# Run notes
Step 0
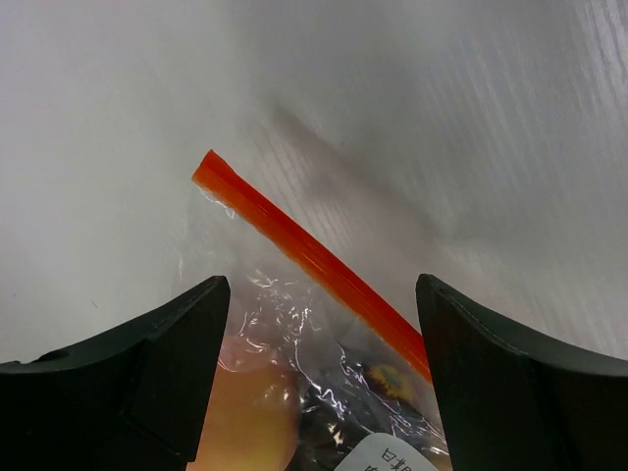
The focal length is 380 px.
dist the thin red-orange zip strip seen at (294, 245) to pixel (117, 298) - 17.4 centimeters
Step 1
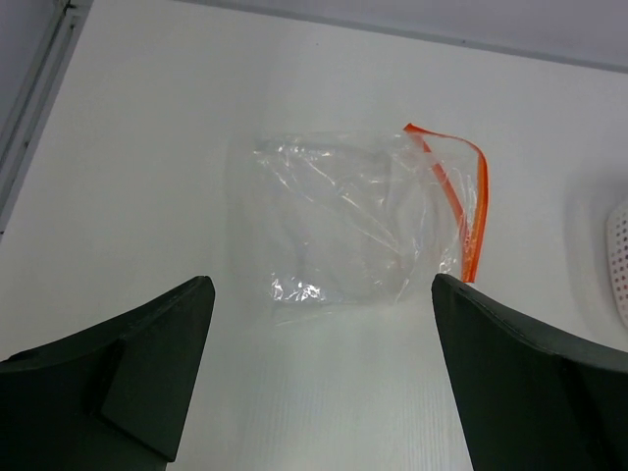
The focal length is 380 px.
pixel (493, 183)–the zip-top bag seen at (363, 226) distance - 19.4 centimeters
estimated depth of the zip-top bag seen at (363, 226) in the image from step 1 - 46.6 centimeters
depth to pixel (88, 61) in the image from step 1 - 51.0 centimeters
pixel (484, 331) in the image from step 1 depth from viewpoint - 10.2 centimeters
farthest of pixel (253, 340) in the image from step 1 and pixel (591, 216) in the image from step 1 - Pixel (591, 216) in the image from step 1
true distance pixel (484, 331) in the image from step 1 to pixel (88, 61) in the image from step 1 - 60.0 centimeters
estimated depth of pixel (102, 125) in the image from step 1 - 47.8 centimeters
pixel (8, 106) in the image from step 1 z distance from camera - 48.5 centimeters
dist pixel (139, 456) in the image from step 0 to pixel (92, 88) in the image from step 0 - 16.8 centimeters
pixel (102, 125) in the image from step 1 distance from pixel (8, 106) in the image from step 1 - 12.8 centimeters
